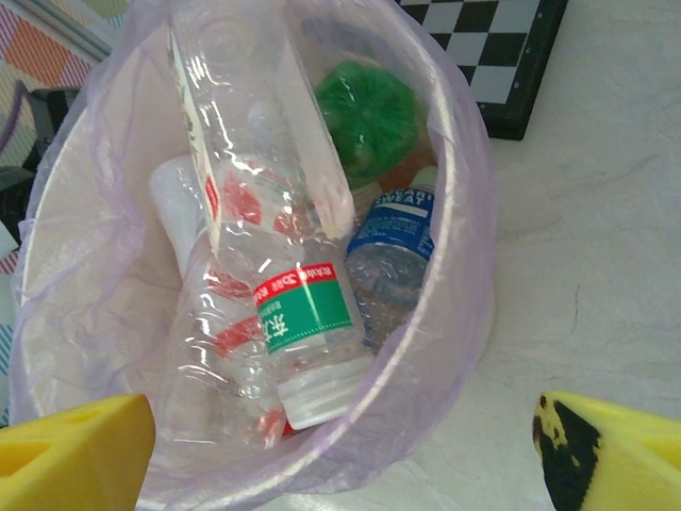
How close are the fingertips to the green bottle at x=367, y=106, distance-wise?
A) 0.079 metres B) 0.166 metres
B)

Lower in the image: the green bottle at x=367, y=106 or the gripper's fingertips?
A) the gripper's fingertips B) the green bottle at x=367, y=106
A)

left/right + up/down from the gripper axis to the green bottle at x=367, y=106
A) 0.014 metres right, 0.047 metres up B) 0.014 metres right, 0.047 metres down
A)

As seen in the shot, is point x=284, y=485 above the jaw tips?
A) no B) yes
A)

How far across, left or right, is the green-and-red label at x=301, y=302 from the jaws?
0.015 metres left.

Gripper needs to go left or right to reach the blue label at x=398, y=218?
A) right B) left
A)

